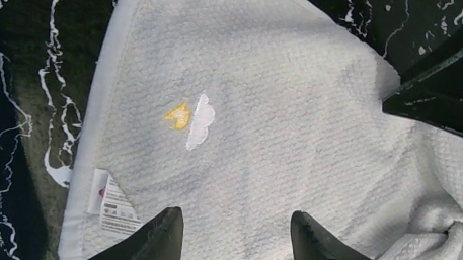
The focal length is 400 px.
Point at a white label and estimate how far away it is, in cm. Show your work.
Location: (120, 221)
Edge pixels: (100, 217), (127, 200)
Size in the image = sqrt((127 - 100)**2 + (217 - 200)**2) = 32 px
Physical size ~ 2.1 cm
Distance = focal length * physical size / size in the image = 400 * 2.1 / 32 = 26.2 cm
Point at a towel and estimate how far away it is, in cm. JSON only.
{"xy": [234, 107], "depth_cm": 28.1}
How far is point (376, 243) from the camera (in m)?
0.351
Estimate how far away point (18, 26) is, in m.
0.227
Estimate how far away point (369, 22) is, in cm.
30.6
